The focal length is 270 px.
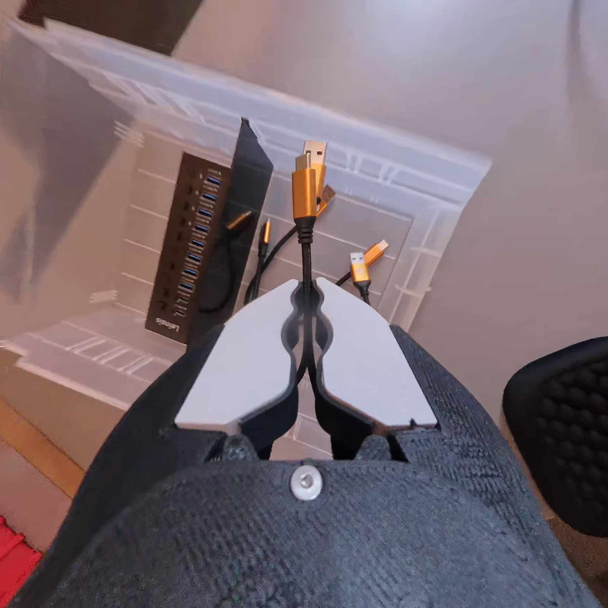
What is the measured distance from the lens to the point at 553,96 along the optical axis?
0.648 feet

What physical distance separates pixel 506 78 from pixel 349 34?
0.414 ft

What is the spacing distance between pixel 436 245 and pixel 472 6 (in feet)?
0.60

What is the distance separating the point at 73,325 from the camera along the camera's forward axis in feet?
0.80

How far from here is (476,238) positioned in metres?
0.23

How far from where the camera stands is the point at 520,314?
0.23 metres

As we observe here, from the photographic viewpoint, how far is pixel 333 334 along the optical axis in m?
0.09

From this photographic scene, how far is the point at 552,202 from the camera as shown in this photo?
212 millimetres

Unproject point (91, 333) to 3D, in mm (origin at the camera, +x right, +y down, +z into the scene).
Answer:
(-188, 26, 241)

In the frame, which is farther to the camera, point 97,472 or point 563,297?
point 563,297

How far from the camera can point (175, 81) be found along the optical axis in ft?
0.49

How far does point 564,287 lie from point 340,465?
277 mm

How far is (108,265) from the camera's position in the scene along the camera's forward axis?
270 mm

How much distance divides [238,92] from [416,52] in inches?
6.48

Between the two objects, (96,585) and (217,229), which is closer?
(96,585)

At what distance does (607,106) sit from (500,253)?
12.4 centimetres

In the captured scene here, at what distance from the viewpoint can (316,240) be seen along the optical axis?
9.67 inches

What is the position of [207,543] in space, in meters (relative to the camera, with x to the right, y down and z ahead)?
(-0.015, 0.038, 0.043)

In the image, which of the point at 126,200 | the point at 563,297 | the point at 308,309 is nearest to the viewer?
the point at 308,309

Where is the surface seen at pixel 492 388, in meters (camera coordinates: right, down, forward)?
(0.177, 0.079, 0.248)

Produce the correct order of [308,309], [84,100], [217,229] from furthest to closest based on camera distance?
1. [84,100]
2. [217,229]
3. [308,309]

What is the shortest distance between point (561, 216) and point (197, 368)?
0.29 meters

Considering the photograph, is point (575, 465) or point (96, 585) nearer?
point (96, 585)
